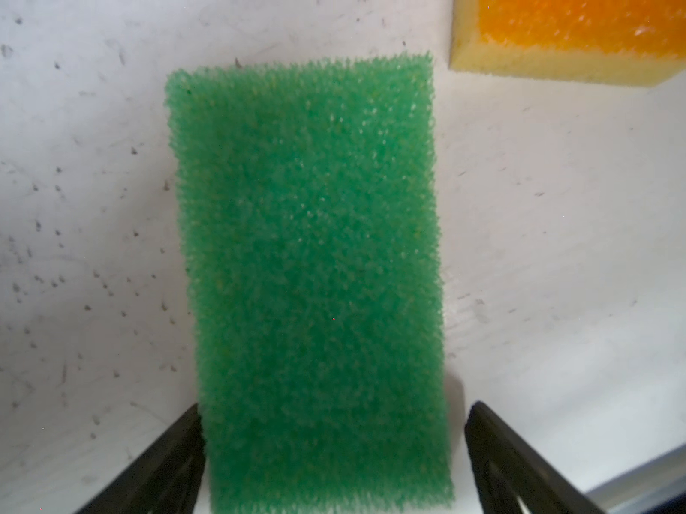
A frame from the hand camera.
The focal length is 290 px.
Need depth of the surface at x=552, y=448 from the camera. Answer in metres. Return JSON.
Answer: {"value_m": 0.105}
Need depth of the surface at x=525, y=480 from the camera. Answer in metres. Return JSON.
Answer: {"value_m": 0.069}
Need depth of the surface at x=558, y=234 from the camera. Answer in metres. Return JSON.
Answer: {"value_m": 0.098}
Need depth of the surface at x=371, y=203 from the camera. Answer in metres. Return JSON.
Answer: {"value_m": 0.074}
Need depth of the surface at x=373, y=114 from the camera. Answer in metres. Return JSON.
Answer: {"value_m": 0.073}
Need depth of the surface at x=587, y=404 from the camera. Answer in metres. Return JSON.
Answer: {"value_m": 0.104}
